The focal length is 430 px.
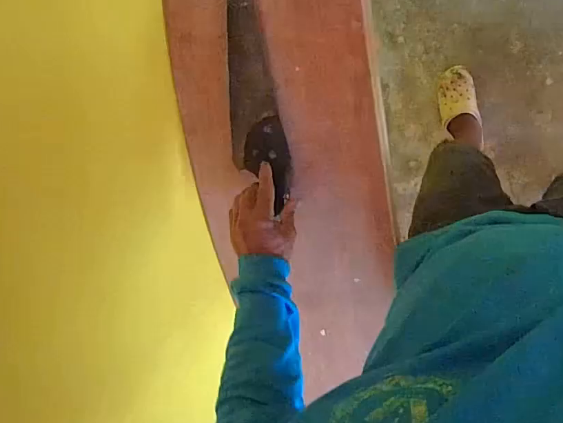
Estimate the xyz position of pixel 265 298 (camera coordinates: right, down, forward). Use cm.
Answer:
(-2.4, 10.6, 52.2)

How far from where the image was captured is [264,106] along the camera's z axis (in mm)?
559

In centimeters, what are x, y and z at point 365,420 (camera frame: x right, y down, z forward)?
(4.0, 12.4, 22.8)

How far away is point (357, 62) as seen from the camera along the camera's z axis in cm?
49.8

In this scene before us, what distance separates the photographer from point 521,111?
1.046m

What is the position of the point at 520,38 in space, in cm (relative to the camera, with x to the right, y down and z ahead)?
(65.0, -49.0, 98.3)

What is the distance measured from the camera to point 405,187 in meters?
1.283

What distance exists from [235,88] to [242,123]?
0.049 meters

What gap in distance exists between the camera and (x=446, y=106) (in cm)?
110.3

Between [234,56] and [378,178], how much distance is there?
25.7cm

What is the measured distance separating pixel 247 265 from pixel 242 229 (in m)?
0.048

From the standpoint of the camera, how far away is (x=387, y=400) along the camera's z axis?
23.9 centimetres

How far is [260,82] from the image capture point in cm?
55.4

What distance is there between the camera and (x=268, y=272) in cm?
53.3

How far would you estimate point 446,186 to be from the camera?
591 millimetres
